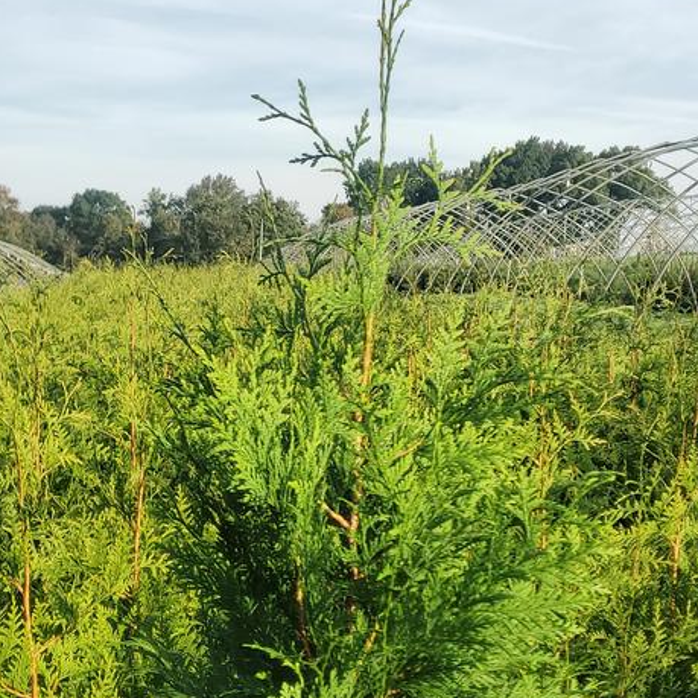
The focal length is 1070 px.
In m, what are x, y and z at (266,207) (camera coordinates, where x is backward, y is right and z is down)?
(-2.76, -0.21, -0.36)

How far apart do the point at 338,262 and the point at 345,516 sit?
90 centimetres

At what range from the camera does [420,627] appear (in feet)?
7.61

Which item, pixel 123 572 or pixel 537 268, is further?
pixel 537 268

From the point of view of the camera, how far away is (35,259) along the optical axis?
3032 cm

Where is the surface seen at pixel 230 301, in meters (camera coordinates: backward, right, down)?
(-10.97, -1.22, -0.48)

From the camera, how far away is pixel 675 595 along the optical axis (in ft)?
14.4

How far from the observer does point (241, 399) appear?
2316mm

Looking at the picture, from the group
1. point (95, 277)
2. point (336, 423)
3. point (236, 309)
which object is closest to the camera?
point (336, 423)

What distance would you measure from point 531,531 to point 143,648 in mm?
1014

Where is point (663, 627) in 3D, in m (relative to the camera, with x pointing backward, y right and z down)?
(-4.28, 1.26, 1.12)

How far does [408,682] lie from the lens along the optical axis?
2348 mm

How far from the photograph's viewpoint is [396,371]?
2.60 meters

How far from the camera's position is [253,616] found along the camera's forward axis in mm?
2504

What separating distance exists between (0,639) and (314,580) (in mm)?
1604

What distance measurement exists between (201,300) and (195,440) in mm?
7757

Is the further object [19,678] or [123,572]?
[123,572]

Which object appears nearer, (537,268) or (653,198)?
(537,268)

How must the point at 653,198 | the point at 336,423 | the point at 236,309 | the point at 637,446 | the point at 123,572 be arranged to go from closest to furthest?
the point at 336,423 → the point at 123,572 → the point at 637,446 → the point at 236,309 → the point at 653,198

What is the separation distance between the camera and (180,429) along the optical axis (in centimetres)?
257

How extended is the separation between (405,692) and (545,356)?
7.83 ft

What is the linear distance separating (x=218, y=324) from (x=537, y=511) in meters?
0.95

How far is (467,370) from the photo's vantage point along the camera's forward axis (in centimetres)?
304
